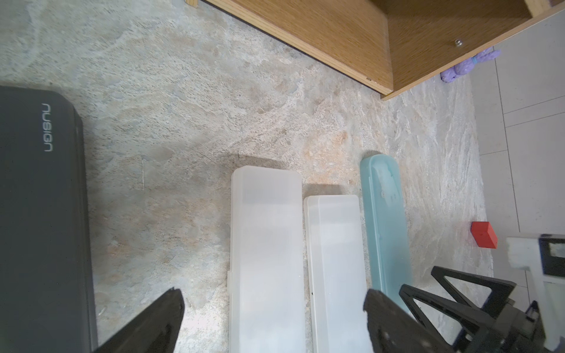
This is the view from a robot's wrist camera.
Q: If the end effector should aim straight at the black case at (48, 316), what in-plane move is needed? Measure in centimetres. Return JSON. Use signs: + is right and up.
A: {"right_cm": -12.4, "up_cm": -2.1}
Q: Distance of the black case at (48, 316) from the lens? Measure in centimetres. Return JSON.
A: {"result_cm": 10.7}
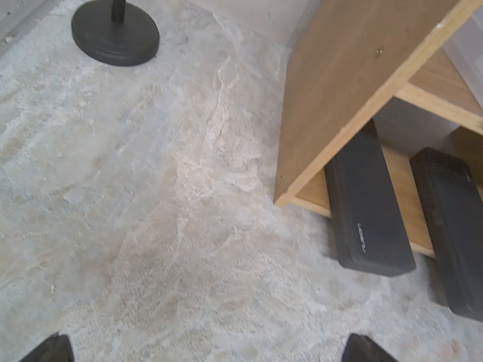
Q: Distance of the black case at (481, 290) from the lens? Measure in centimetres. Return JSON.
A: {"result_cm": 29.3}
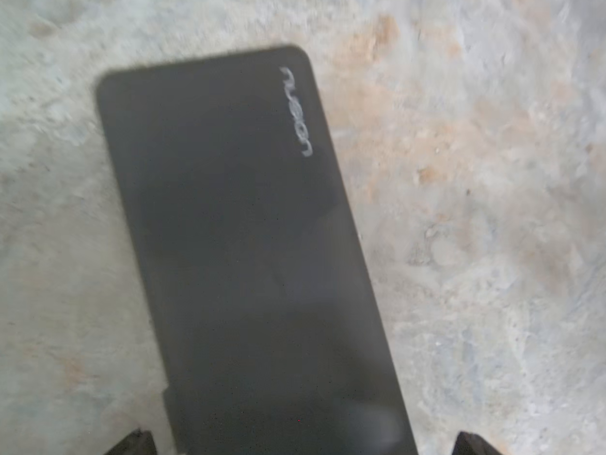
Q: Distance of the black case at (286, 407) from the lens? Measure in centimetres. Return JSON.
A: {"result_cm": 11.2}
